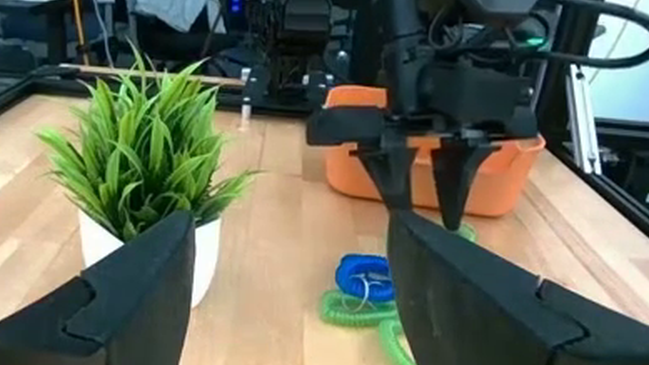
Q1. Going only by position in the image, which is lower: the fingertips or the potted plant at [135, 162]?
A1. In the image, the fingertips appear lower than the potted plant at [135, 162].

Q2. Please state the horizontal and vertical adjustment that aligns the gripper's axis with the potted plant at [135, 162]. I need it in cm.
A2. It's 7.0cm left and 5.4cm down.

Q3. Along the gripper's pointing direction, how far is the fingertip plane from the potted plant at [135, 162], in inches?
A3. Roughly 6.9in.

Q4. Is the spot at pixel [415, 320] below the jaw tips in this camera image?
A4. Yes.

